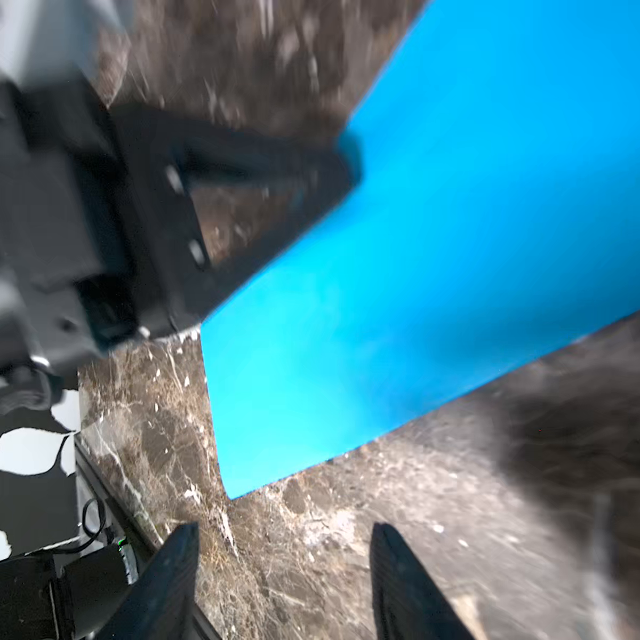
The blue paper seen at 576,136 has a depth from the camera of 90 millimetres.
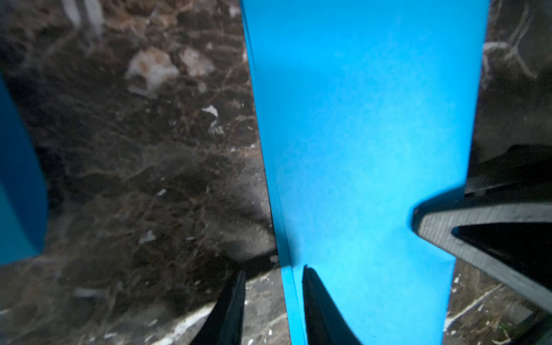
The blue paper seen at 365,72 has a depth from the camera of 88 millimetres.
